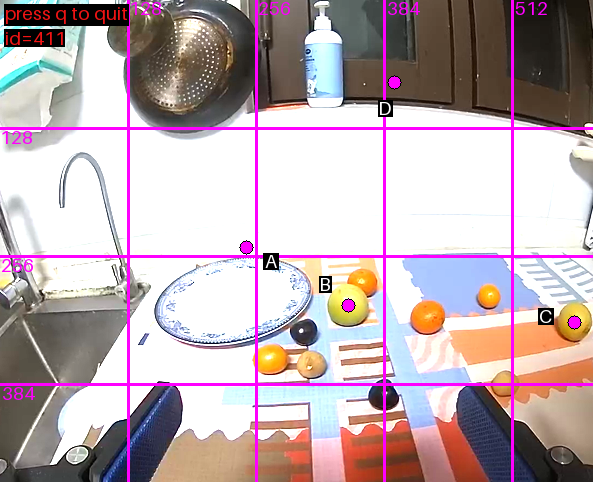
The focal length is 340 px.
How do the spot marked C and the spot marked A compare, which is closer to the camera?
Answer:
the spot marked C
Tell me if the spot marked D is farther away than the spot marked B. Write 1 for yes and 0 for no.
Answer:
1
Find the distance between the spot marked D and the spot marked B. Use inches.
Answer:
~16 in
